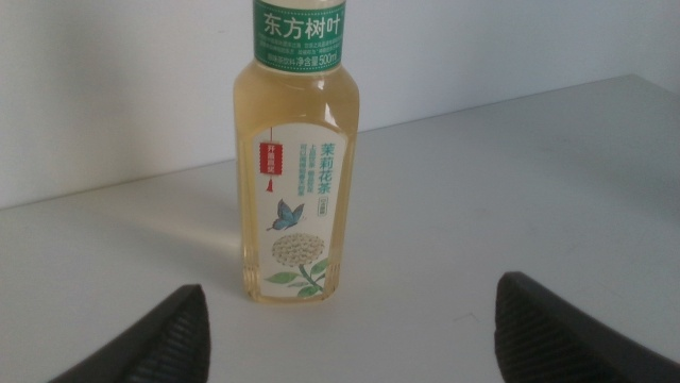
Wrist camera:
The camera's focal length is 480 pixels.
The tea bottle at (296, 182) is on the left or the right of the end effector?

Left

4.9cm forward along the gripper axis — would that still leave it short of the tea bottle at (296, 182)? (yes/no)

Yes

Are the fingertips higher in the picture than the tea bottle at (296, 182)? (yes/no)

No

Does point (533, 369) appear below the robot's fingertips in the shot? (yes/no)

Yes

